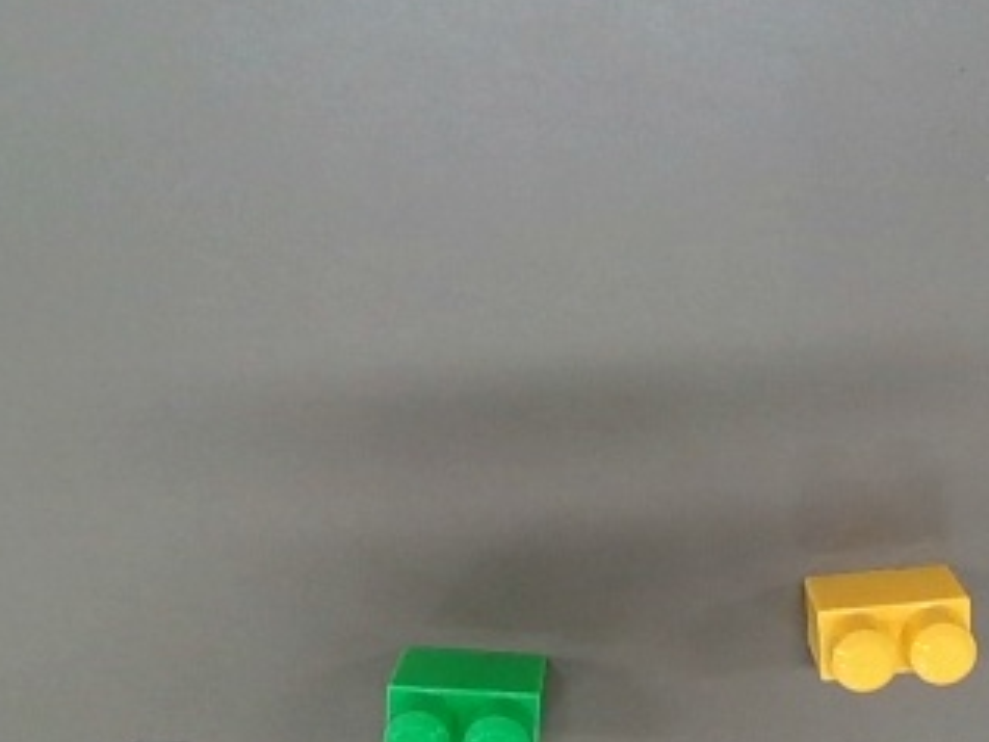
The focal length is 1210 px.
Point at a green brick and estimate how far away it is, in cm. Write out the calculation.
Position in the image: (469, 712)
Edge pixels: (384, 706), (543, 717)
Size in pixels = √((543 - 384)² + (717 - 706)²) = 159 px
Real size ≈ 6.5 cm
Depth = focal length · real size / size in pixels = 1210 · 6.5 / 159 = 49.5 cm
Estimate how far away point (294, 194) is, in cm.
49.1
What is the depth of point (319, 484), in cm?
51.3
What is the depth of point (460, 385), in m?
0.506
